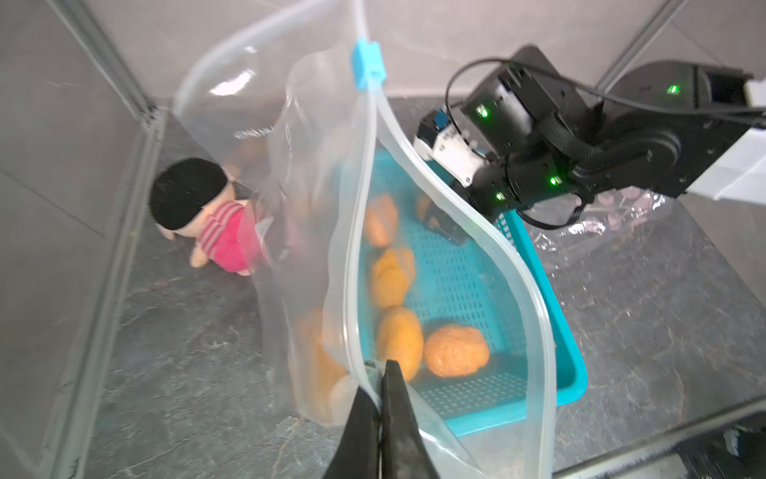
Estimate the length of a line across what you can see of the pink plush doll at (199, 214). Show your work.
Physical span ≈ 15.5 cm
Opposite edges: (198, 158), (200, 266)
Apparent span = sqrt((200 - 198)^2 + (266 - 158)^2) = 108 px
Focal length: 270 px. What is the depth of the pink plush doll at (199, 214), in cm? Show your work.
Depth = focal length * physical span / apparent span = 270 * 15.5 / 108 = 38.8 cm
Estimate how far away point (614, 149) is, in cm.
19.5
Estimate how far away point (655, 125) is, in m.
0.18
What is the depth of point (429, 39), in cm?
59.8
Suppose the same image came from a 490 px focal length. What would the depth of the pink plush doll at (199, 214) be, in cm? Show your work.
Depth = focal length * physical span / apparent span = 490 * 15.5 / 108 = 70.3 cm
